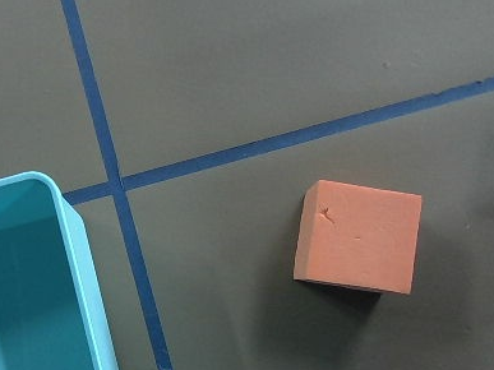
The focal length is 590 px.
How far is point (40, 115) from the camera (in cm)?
41.9
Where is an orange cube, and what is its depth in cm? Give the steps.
Position in the image: (359, 229)
Edges: (351, 287), (365, 188)
Size in the image = √((365 - 351)² + (287 - 188)²) = 100 px
Real size ≈ 6.0 cm
Distance = focal length · real size / size in the image = 590 · 6.0 / 100 = 35.4 cm
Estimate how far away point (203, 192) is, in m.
0.414
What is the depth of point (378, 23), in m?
0.422
